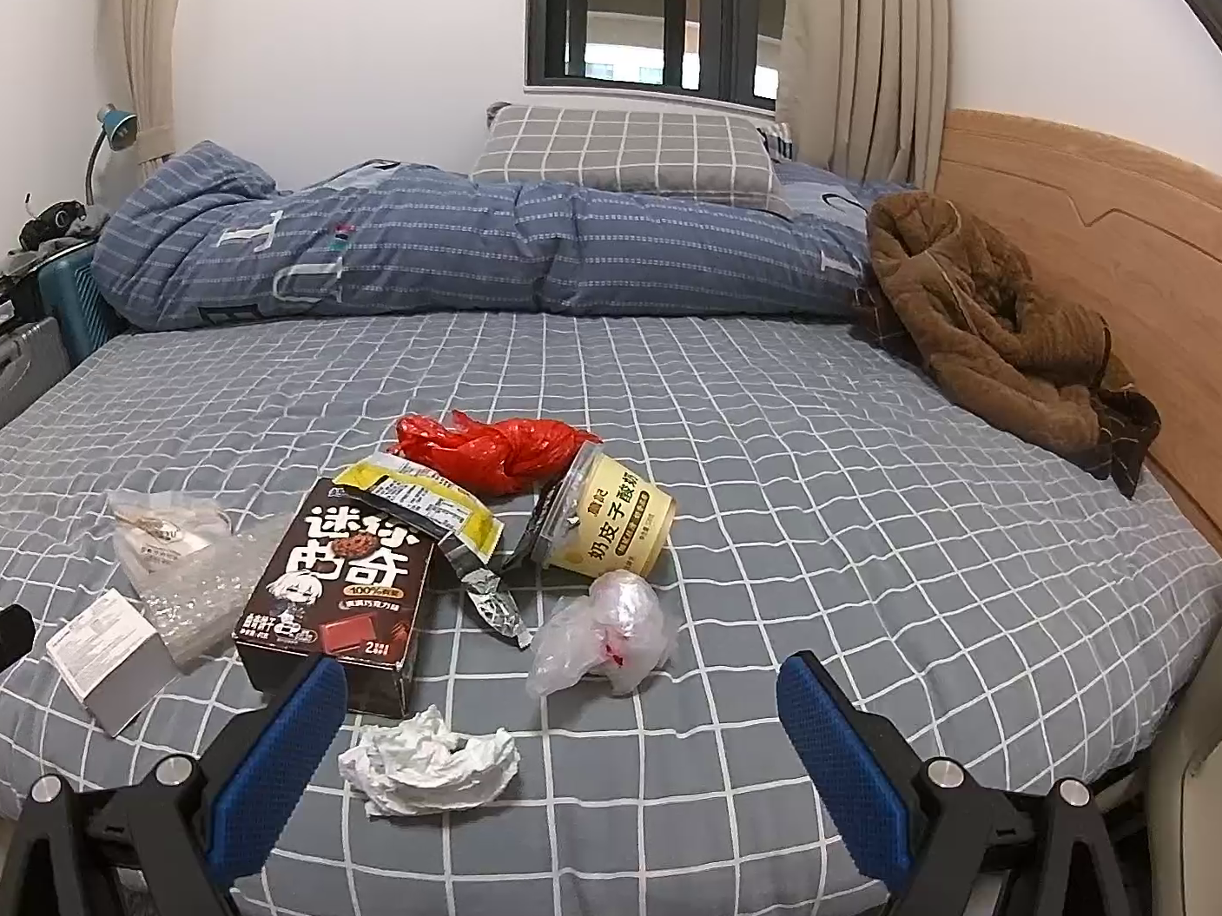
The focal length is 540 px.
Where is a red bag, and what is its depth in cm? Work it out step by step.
Position in the image: (507, 458)
Endpoints: (492, 497), (499, 422)
Apparent span = √((499 - 492)² + (497 - 422)²) = 75 px
Real span ≈ 5.6 cm
Depth = focal length × real span / apparent span = 540 × 5.6 / 75 = 40.3 cm
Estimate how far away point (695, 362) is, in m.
0.701
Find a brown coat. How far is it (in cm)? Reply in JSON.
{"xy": [970, 344], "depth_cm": 61.5}
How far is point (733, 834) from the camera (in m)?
0.221
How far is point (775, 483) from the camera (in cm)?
45.2
